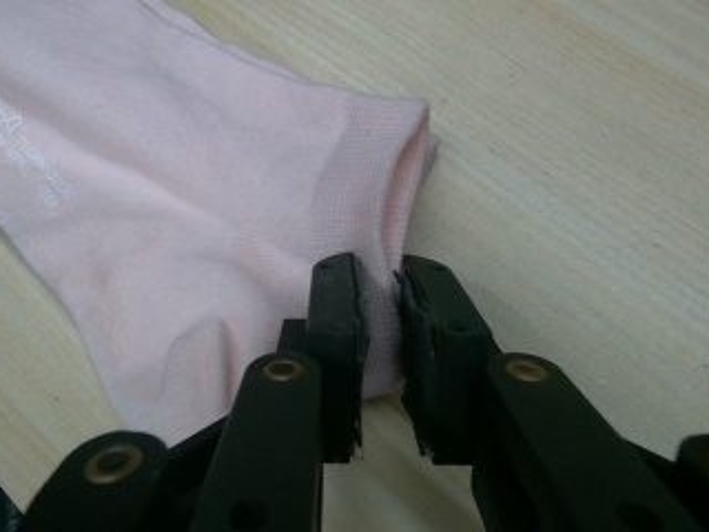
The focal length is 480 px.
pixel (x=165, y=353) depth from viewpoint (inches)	4
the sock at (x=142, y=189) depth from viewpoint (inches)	4
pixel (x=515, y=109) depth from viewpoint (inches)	5
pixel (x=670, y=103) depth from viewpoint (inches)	5
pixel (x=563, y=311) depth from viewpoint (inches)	5
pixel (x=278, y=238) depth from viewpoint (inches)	4
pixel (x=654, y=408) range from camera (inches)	4
